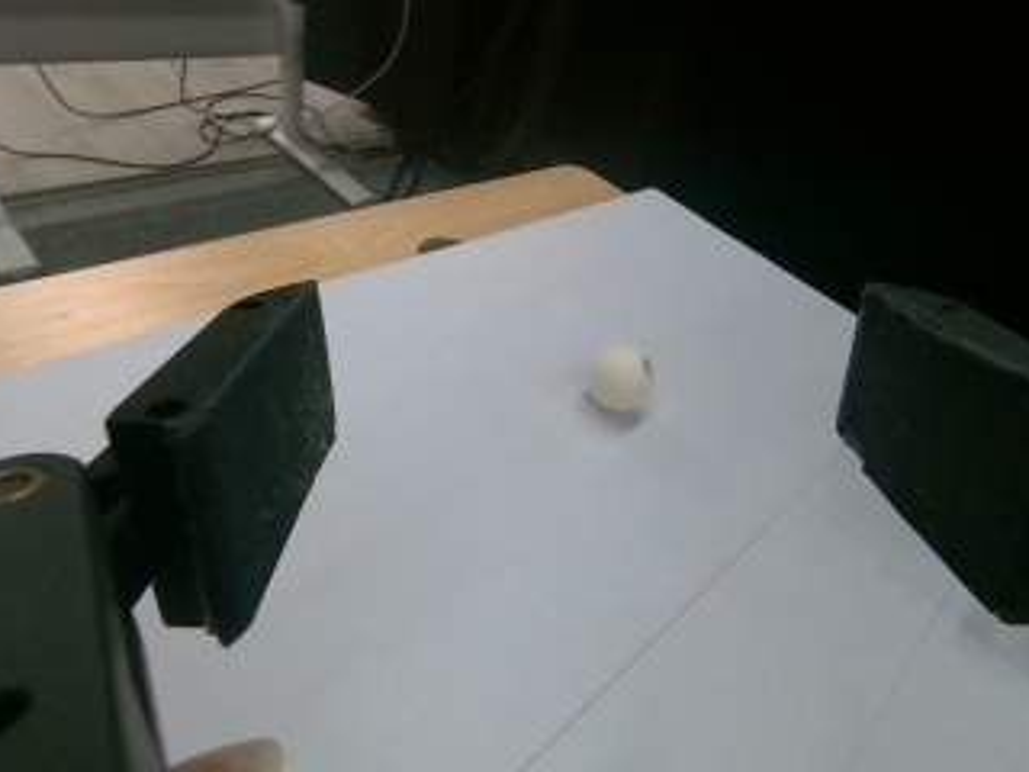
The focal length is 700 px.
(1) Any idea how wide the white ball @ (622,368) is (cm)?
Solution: About 3.6 cm across.
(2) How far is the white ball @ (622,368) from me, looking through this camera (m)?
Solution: Around 0.407 m.
